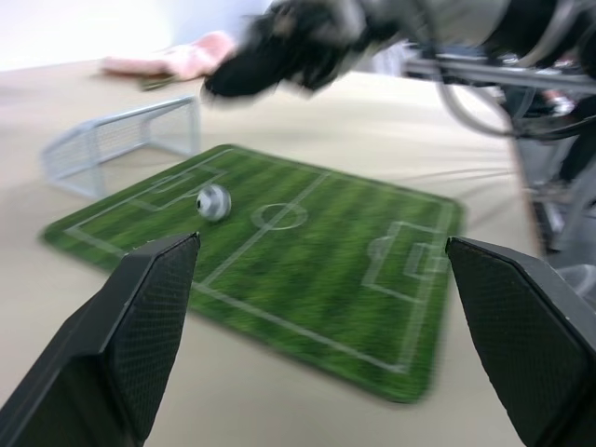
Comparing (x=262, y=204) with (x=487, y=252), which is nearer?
(x=487, y=252)

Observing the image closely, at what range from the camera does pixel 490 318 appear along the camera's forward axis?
80 millimetres

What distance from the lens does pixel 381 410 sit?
133 millimetres

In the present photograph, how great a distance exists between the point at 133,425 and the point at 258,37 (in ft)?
0.80

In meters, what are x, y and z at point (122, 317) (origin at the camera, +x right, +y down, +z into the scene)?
(-0.029, 0.016, 0.061)

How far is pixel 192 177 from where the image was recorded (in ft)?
0.99

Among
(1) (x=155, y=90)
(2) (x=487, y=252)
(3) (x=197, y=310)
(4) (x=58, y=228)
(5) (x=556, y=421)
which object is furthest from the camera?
(1) (x=155, y=90)

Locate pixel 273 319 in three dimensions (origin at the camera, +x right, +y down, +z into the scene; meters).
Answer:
(-0.011, 0.044, 0.170)

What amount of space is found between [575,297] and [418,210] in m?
0.21

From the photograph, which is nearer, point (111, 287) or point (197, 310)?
point (111, 287)

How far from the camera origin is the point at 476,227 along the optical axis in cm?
25.6

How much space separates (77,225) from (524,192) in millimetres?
349

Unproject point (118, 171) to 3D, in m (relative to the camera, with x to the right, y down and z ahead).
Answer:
(-0.150, -0.044, 0.306)

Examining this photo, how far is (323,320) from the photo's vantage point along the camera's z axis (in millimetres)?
170

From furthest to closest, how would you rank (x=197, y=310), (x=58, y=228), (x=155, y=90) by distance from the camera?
(x=155, y=90), (x=58, y=228), (x=197, y=310)

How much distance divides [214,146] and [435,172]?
0.21m

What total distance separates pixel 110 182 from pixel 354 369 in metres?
0.24

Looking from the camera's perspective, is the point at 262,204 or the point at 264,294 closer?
the point at 264,294

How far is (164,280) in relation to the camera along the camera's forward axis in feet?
0.25

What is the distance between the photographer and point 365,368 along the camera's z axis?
148mm

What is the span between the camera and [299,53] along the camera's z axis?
0.809 feet

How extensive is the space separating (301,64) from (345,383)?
0.672 feet

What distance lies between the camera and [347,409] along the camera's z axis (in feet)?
0.44
